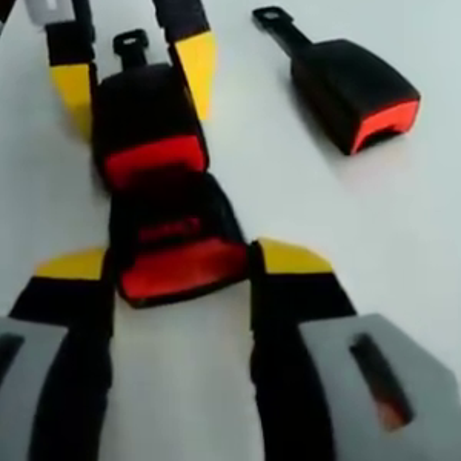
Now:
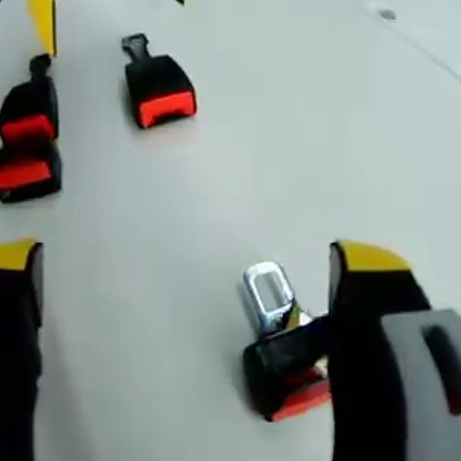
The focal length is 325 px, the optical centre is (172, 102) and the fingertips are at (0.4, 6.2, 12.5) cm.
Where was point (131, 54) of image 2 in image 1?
[287, 35]
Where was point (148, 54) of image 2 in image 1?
[305, 37]
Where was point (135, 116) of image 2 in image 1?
[334, 132]
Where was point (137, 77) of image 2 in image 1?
[332, 74]
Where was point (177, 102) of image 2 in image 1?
[402, 114]
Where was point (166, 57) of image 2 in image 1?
[345, 43]
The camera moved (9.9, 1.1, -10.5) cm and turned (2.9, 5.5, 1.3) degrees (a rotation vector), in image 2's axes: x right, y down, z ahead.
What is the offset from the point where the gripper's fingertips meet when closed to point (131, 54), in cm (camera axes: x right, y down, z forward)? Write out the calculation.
In image 1: (287, 35)
Lens distortion: small
With the camera's turn undone = (287, 35) rotated by (-2.9, -5.5, -1.3) degrees = (251, 51)
Parallax in x = 251 - 131 = 120 px
Pixels from centre = 251 - 172 = 79 px
Depth = (focal length * move right - pixels from centre * move ahead) / parallax = (325 * 9.9 - 79 * (-10.5)) / 120 = (3217.5 - (-829.5)) / 120 = 4047 / 120 = 33.7 cm
Right of the camera = (x - centre x) * depth / focal length = (131 - 172) * 33.7 / 325 = -4.3 cm
Down from the camera = (y - centre y) * depth / focal length = (54 - 102) * 33.7 / 325 = -5.0 cm
From the fingertips = (right, down, depth) - fingertips = (-4.3, -5.0, 33.7) - (0.4, 6.2, 12.5) = (-4.7, -11.2, 21.2) cm
Between the fingers? no
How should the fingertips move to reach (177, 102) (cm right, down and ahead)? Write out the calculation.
In image 1: (402, 114)
Lens distortion: too large to triangulate
Depth: about 25.1 cm
Right of the camera = (x - centre x) * depth / focal length = (177 - 172) * 25.1 / 325 = 0.4 cm
Down from the camera = (y - centre y) * depth / focal length = (102 - 102) * 25.1 / 325 = 0.0 cm
From the fingertips = (right, down, depth) - fingertips = (0.4, 0.0, 25.1) - (0.4, 6.2, 12.5) = (0.0, -6.2, 12.6) cm
Between the fingers? no
